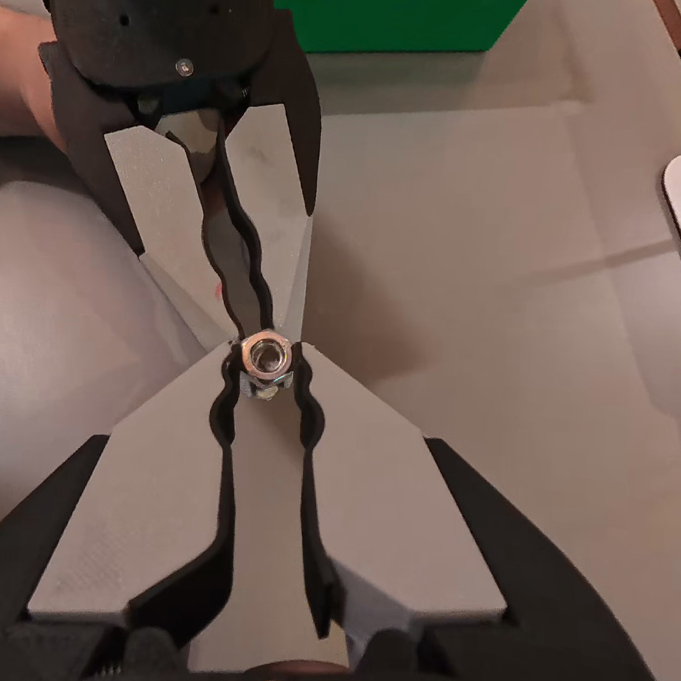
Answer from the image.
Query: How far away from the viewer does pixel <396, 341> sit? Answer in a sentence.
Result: Pixel <396, 341> lies at roughly 284 mm from the camera.
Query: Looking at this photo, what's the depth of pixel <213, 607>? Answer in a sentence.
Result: The distance from the camera to pixel <213, 607> comes out to 70 mm.
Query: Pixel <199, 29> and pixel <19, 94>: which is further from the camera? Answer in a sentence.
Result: Looking at pixel <199, 29> and pixel <19, 94>, the one further back is pixel <19, 94>.
